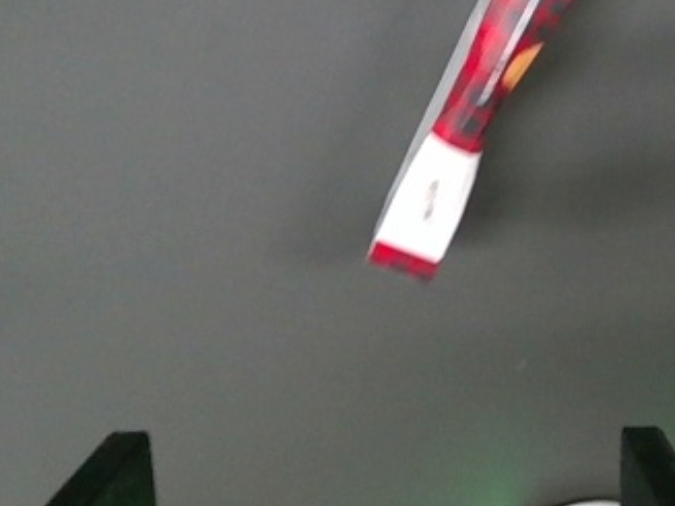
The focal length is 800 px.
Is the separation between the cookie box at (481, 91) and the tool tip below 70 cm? yes
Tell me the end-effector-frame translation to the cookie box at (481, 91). right: 3.9 cm, up: 4.9 cm, forward: 32.6 cm
